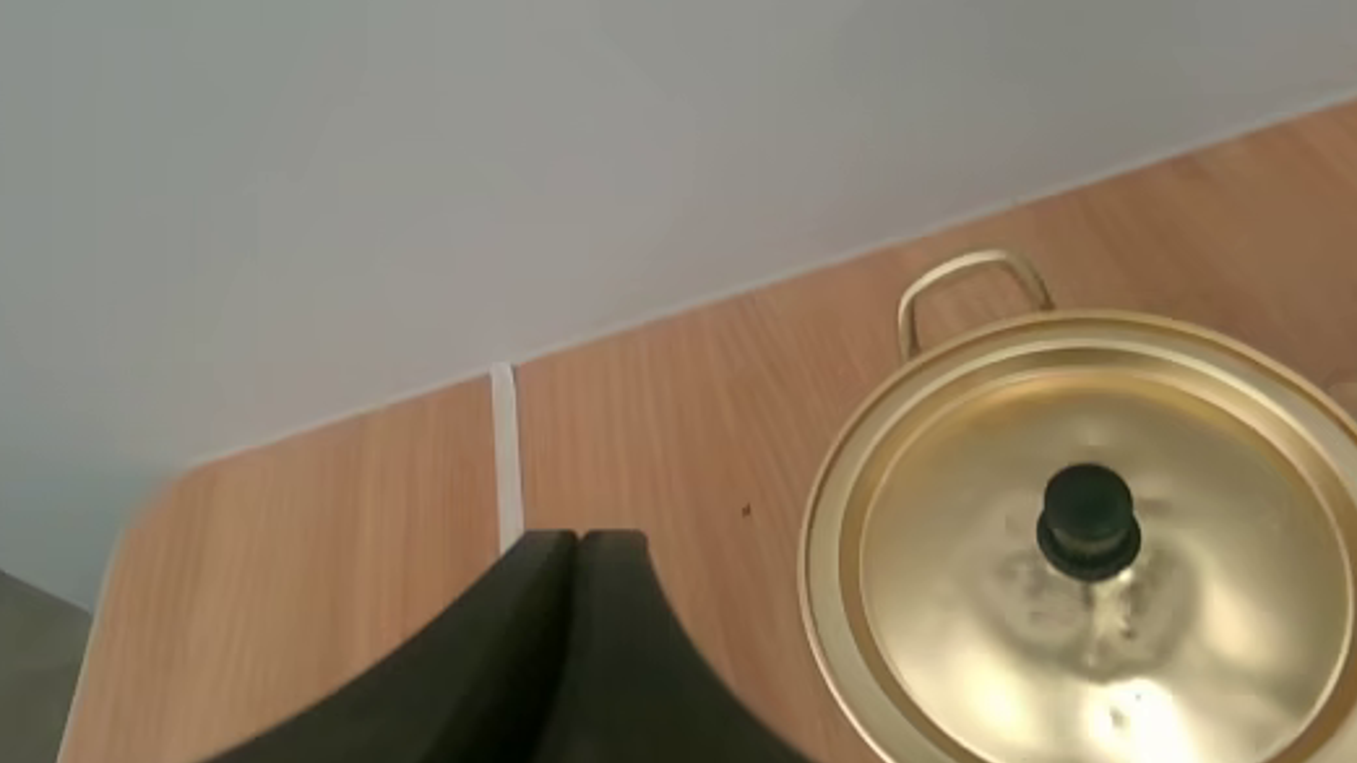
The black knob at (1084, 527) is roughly 2.6 centimeters across.
